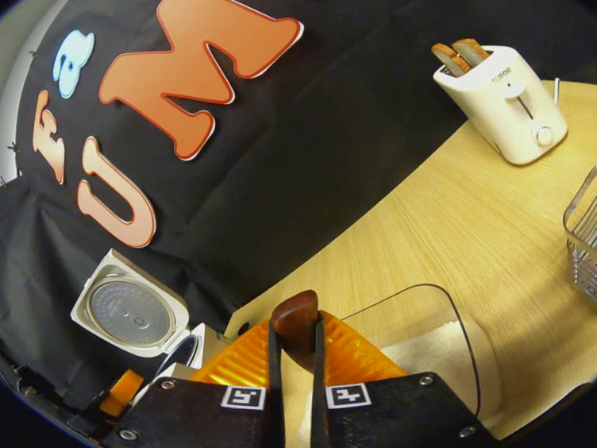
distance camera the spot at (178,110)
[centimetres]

39.7 centimetres.

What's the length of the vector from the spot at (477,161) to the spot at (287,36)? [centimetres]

41.5 centimetres.

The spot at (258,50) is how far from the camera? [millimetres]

329 millimetres.

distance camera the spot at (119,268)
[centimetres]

42.2 centimetres.

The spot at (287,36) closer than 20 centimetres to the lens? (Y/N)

N.

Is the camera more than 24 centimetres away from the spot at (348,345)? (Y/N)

N.

